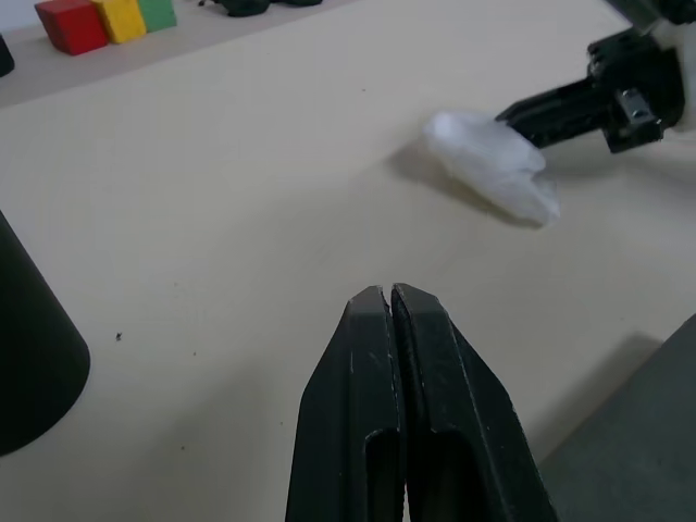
Input: Is point (407, 420) nearer the camera than point (631, 351) is?
Output: Yes
Input: Point (671, 410) is less than 10 cm from camera, true?
Output: No
Input: So how far away from us is point (467, 156) in this picture, in centimetres? A rough figure will do. Reply in plain English.
Output: The distance from the camera to point (467, 156) is 25 cm.
Input: Does point (580, 352) appear closer to the camera than point (618, 101) in this picture?
Output: Yes
